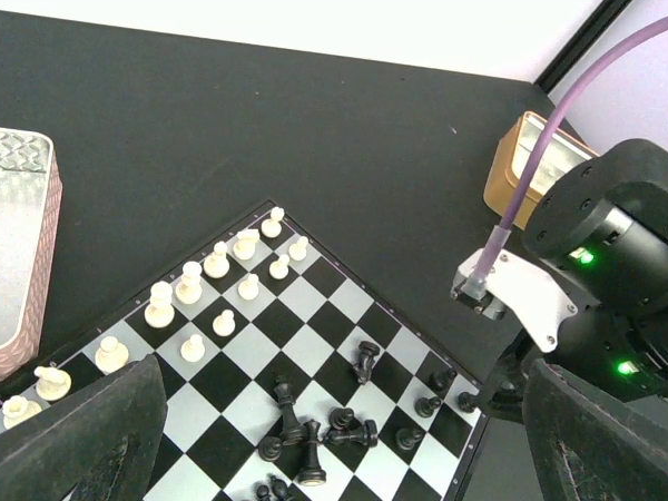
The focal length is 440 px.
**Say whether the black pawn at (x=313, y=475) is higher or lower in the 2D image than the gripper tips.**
In the 2D image, the black pawn at (x=313, y=475) appears lower than the gripper tips.

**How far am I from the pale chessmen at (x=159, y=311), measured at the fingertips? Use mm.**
Something like 244 millimetres.

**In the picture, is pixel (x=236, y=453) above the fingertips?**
No.

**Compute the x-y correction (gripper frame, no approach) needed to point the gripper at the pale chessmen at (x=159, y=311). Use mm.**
Shift 131 millimetres to the left and 106 millimetres down.

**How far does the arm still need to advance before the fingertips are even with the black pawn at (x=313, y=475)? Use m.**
0.110 metres.

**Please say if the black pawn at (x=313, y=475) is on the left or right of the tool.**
Should be left.

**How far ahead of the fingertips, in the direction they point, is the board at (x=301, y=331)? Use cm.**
Something like 20.9 centimetres.

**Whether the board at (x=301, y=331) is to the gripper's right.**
No.

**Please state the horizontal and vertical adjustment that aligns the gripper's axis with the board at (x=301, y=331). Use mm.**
In the gripper's own frame, pointing the fingers straight at the board at (x=301, y=331) calls for a shift of 37 millimetres to the left and 147 millimetres down.

